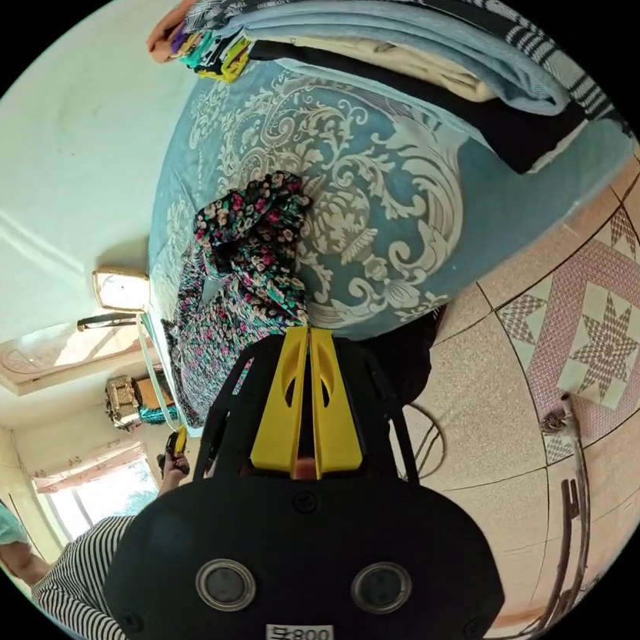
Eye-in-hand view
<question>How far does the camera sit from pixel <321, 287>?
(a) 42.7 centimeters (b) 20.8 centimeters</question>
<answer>(b) 20.8 centimeters</answer>
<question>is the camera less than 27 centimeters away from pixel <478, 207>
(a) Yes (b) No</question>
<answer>(a) Yes</answer>
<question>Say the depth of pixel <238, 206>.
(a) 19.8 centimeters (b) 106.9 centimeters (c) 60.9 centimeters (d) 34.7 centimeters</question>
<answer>(a) 19.8 centimeters</answer>
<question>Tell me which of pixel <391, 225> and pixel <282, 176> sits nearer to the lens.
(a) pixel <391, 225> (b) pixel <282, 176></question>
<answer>(a) pixel <391, 225></answer>
